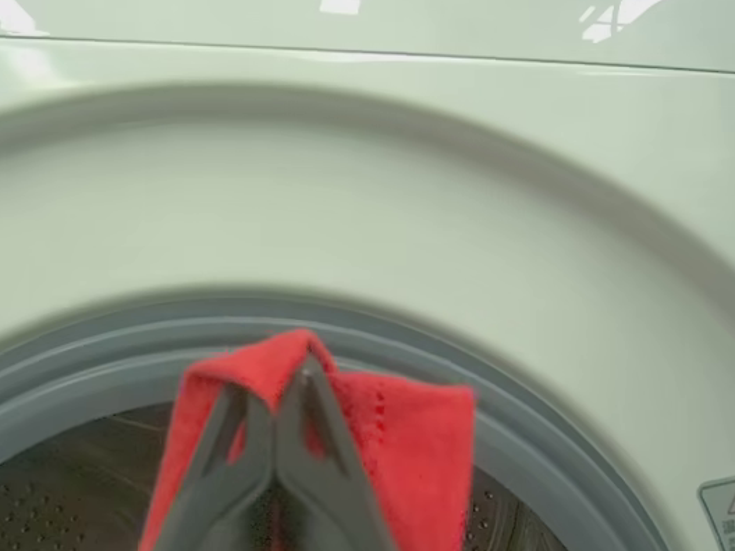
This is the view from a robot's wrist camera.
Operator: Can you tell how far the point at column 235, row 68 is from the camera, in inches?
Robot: ~7.8 in
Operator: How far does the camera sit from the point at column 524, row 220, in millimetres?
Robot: ~220 mm
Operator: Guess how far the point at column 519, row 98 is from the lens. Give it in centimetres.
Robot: ~20.7 cm
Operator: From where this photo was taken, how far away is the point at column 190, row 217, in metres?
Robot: ~0.209 m
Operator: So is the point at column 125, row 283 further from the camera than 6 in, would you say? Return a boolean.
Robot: true
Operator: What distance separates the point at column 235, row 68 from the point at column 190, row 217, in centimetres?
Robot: ~4.8 cm
